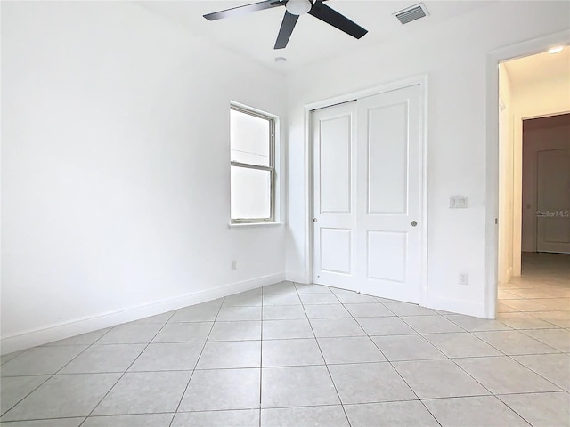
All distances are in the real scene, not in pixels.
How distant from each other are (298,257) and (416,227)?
159 cm

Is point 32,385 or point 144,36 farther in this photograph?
point 144,36

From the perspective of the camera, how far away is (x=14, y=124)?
2064 mm

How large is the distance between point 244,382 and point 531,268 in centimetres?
553

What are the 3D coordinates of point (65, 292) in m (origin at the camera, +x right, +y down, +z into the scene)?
(-1.68, 0.60, 2.31)

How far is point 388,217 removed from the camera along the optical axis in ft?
11.0

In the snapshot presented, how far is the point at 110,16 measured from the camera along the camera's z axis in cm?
254

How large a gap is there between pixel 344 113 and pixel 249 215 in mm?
1741

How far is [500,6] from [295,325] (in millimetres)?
3277

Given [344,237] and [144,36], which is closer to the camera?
[144,36]

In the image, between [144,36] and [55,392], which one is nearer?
[55,392]

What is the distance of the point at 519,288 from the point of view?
12.3 feet

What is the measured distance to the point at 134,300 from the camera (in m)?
2.71

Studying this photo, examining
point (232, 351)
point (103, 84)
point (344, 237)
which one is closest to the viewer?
point (232, 351)

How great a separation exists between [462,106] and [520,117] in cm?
239

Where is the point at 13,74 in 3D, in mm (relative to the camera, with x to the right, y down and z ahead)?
(-1858, -955, 2068)

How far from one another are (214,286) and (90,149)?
1.79 meters

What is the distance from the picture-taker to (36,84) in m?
2.17

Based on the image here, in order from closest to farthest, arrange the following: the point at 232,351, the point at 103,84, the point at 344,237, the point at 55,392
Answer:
the point at 55,392 → the point at 232,351 → the point at 103,84 → the point at 344,237

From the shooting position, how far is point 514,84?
14.2ft

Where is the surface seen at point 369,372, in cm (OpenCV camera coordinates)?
(50, 95, 181)

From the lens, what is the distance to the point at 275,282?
4.07 m

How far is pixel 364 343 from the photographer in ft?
7.22
